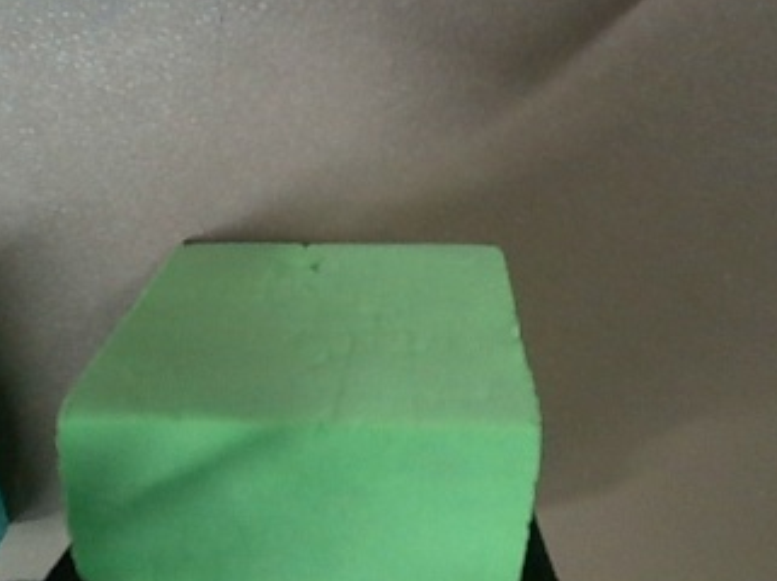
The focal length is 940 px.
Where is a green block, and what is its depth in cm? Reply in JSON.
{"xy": [301, 436], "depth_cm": 11.3}
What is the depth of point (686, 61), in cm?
15.6
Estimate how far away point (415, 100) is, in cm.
16.0
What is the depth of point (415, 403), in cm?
11.6
